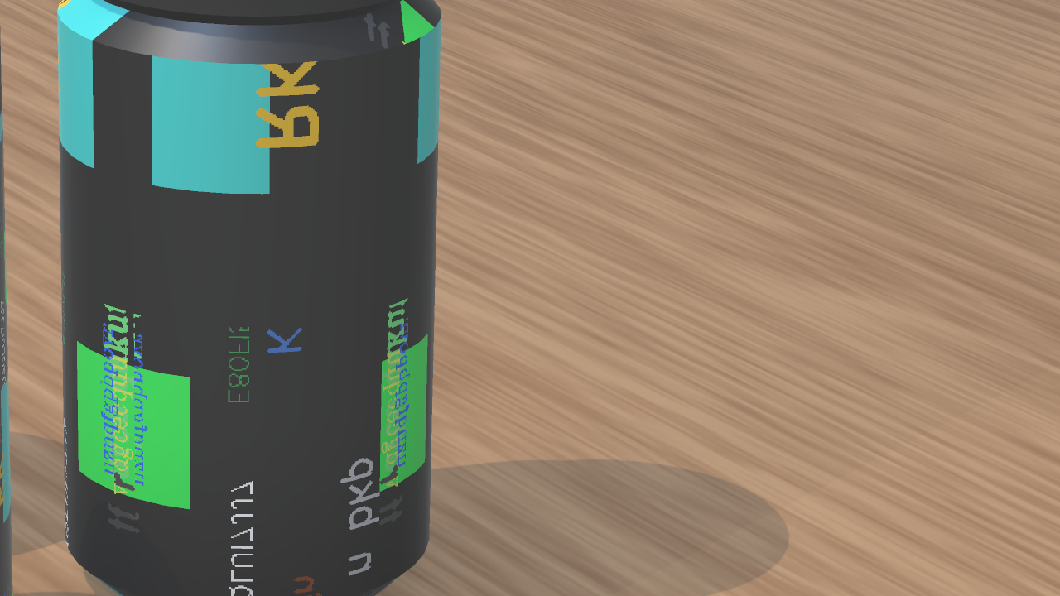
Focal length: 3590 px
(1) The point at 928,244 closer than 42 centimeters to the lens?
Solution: no
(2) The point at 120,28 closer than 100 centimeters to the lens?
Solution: yes
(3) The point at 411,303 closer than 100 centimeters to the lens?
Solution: yes
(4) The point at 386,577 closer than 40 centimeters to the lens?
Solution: no
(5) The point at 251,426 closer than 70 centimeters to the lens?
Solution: yes
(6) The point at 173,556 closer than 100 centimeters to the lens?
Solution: yes
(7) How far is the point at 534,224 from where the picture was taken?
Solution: around 80.2 centimeters
